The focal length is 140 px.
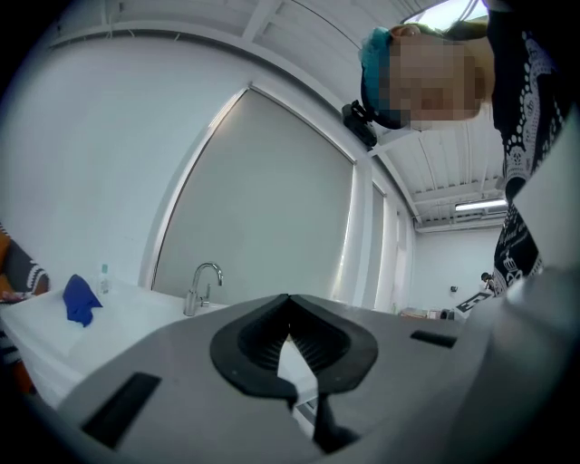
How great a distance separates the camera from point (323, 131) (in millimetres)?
1378

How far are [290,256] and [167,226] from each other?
0.84 metres

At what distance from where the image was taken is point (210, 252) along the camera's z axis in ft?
2.44

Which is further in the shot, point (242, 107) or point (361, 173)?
point (361, 173)

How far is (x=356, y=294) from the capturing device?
122.4 centimetres

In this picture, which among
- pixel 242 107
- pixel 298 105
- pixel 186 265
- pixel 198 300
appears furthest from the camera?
pixel 298 105

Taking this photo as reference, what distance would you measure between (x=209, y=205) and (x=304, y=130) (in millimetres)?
1215

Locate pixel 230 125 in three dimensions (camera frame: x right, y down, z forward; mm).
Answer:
(-428, -793, 845)

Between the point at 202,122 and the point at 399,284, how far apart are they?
3516 millimetres

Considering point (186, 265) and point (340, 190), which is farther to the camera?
point (340, 190)

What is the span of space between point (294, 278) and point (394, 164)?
2.40 meters

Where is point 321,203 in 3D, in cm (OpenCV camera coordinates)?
(32.4, -25.1, 126.3)

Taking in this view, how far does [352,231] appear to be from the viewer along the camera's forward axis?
4.730 ft

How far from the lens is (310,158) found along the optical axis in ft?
4.06

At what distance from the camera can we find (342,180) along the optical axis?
4.878 ft

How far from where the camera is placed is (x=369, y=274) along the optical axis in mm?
1671

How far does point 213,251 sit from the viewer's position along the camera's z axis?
0.75m
